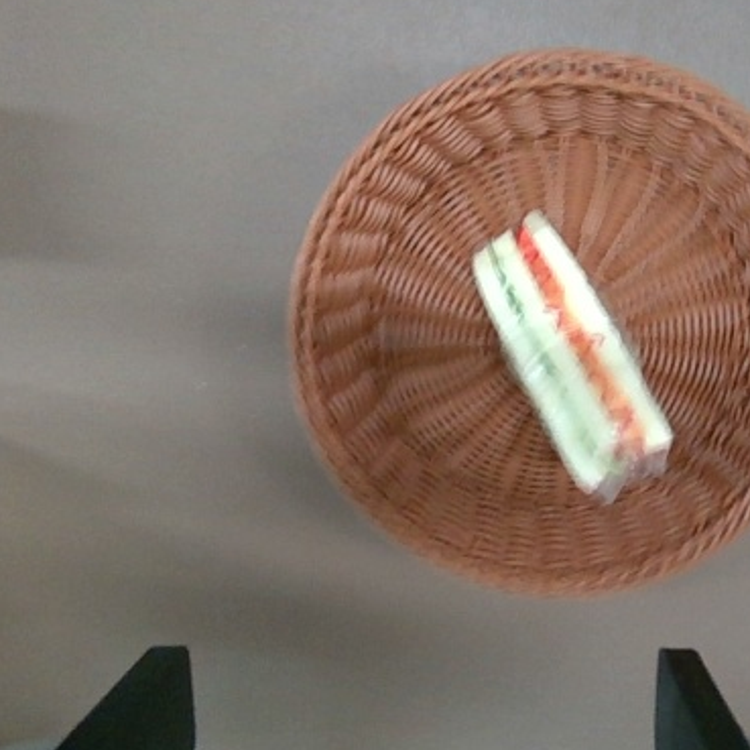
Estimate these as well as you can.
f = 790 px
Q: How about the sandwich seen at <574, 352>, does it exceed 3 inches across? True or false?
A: False.
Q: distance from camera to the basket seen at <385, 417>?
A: Maybe 18.5 inches.
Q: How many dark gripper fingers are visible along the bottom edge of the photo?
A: Two
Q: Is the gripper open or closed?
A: The gripper is open, with its fingers spread wide apart.
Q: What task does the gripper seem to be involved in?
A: It seems to be either picking up a wrapped sandwich from a round woven basket or having just placed it there.
